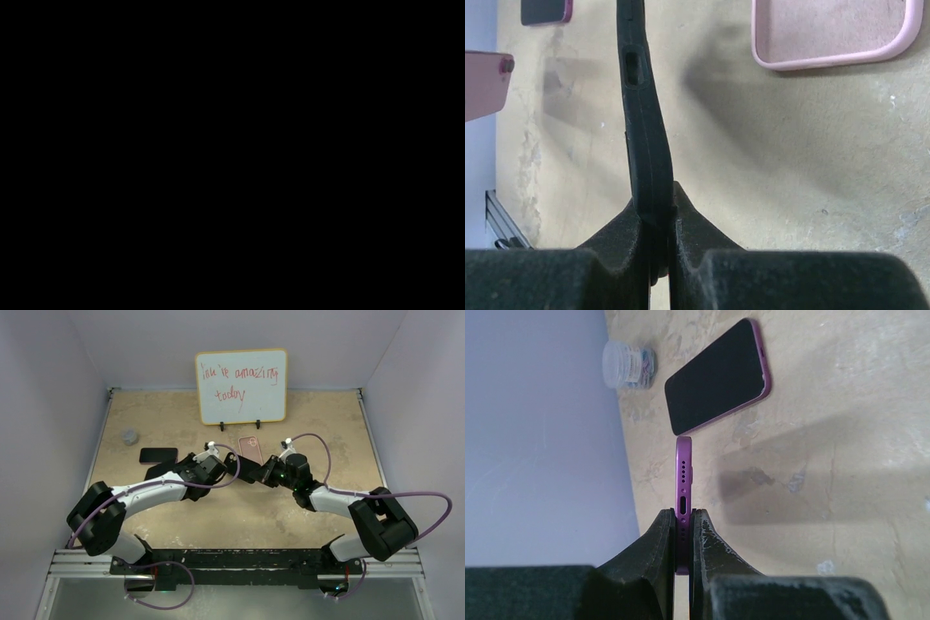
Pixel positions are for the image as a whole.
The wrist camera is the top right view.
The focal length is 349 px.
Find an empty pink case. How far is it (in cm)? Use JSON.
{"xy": [839, 7], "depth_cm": 15.6}
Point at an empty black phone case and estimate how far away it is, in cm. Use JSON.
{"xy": [642, 91], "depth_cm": 11.7}
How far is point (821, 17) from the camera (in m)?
0.163
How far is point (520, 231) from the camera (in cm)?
57.4
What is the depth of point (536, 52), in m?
0.468
